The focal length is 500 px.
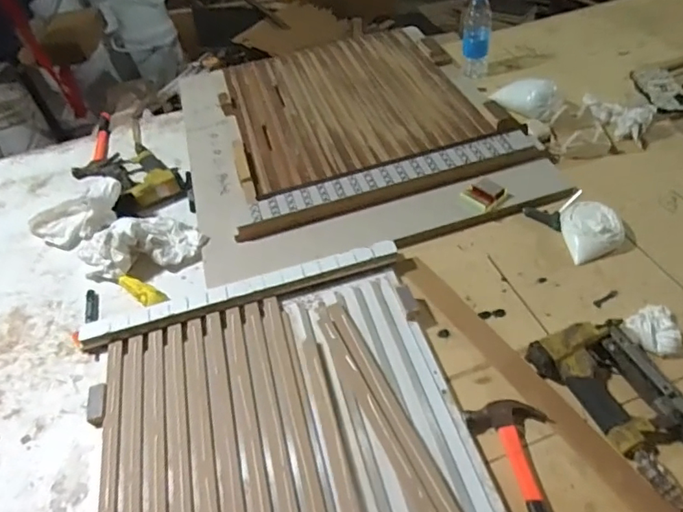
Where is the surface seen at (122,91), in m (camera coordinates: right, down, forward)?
(-0.999, -0.754, 2.327)

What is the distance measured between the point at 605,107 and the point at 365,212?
0.596 metres

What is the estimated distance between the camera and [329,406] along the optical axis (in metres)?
0.668

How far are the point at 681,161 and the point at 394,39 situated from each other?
0.769 m

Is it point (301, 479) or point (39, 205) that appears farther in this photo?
point (39, 205)

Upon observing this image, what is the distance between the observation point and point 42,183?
1.137 metres

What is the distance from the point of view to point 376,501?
585 millimetres

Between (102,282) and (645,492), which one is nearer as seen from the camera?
(645,492)

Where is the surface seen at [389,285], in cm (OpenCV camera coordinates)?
(7.8, 4.7, 79.7)

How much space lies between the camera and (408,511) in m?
0.571

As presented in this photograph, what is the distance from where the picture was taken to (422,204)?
90.9 cm

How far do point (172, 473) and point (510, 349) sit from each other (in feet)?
1.592

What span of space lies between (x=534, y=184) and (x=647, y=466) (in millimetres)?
525

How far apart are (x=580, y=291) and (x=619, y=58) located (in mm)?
892

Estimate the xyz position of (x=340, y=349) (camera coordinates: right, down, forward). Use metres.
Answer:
(0.000, 0.136, 0.726)

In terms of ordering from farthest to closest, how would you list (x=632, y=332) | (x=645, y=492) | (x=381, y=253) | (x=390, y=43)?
(x=390, y=43) > (x=381, y=253) > (x=632, y=332) > (x=645, y=492)

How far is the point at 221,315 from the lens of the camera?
2.606 feet

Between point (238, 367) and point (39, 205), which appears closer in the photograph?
point (238, 367)

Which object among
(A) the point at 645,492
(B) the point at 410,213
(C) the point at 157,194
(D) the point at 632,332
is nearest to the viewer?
(A) the point at 645,492

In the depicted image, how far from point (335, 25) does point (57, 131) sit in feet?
4.642

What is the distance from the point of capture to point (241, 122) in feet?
3.799

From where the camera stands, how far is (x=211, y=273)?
0.880 metres

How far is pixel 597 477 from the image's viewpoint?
0.581 meters
